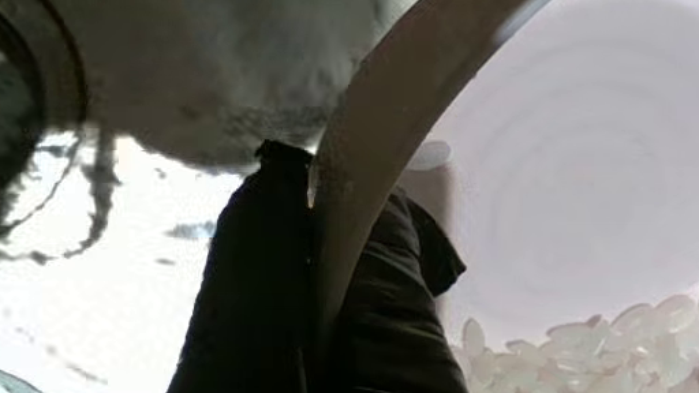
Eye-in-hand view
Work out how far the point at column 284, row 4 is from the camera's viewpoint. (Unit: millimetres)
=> 379 mm
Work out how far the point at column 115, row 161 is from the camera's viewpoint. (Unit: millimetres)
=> 360 mm
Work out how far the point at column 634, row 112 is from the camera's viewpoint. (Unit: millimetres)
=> 172 mm
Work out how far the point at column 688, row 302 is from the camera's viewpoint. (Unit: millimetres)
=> 186 mm
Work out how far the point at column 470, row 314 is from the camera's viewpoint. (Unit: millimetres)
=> 177 mm
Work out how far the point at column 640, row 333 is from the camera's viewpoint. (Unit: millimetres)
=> 184 mm
